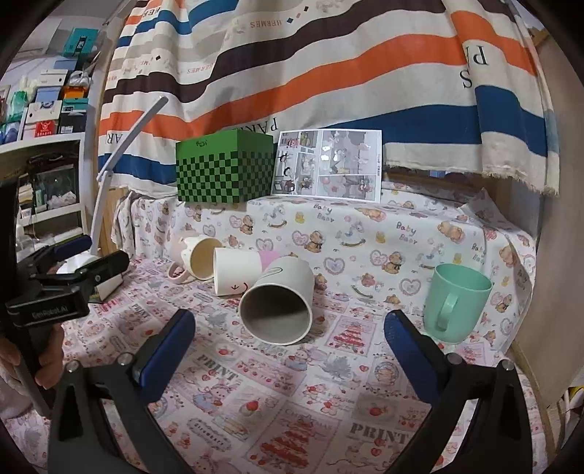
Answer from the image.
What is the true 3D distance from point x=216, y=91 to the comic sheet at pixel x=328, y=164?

Roughly 29.9 cm

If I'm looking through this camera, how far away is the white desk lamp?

Roughly 33.7 cm

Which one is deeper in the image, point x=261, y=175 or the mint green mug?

Point x=261, y=175

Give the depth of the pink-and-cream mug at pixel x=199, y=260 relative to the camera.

Roughly 38.9 cm

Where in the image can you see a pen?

Not in the image

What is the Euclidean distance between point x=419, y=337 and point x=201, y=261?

Roughly 38.7 cm

